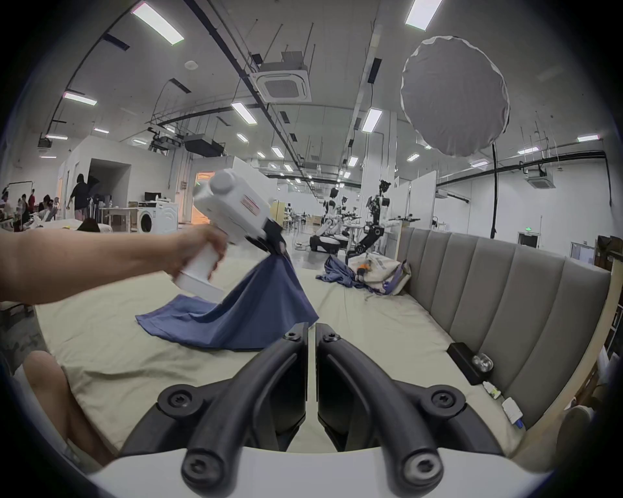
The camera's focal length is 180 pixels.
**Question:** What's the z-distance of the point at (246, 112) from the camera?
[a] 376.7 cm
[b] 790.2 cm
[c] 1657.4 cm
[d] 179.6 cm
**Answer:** [a] 376.7 cm

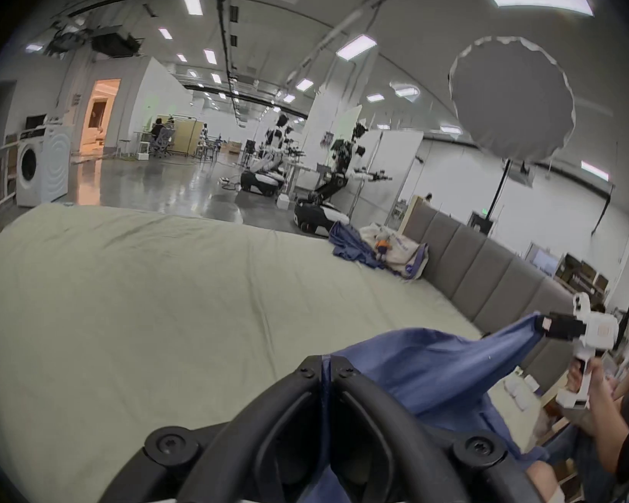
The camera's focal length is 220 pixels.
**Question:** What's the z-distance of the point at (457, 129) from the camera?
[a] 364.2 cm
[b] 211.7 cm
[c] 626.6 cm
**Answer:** [c] 626.6 cm

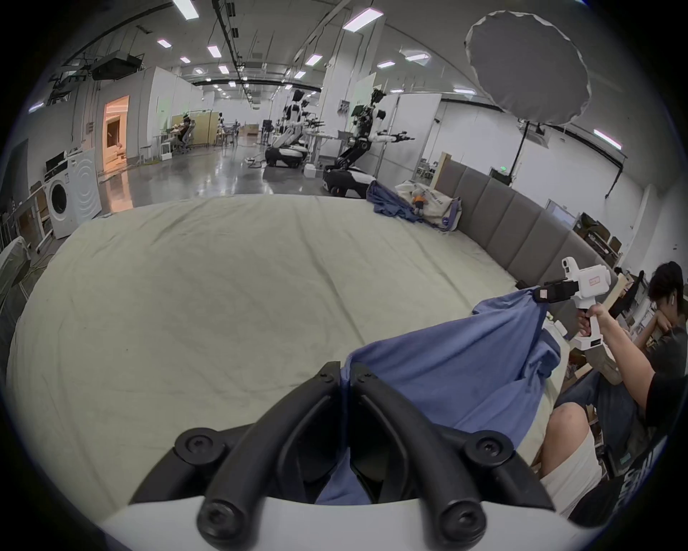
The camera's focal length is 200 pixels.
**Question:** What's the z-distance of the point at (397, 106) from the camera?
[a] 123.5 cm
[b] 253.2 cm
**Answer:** [b] 253.2 cm

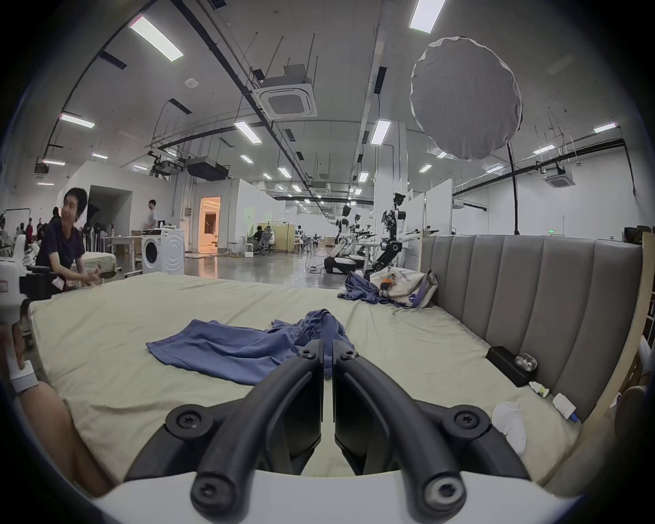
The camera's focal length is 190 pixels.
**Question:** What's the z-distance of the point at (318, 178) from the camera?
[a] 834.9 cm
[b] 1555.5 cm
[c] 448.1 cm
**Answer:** [a] 834.9 cm

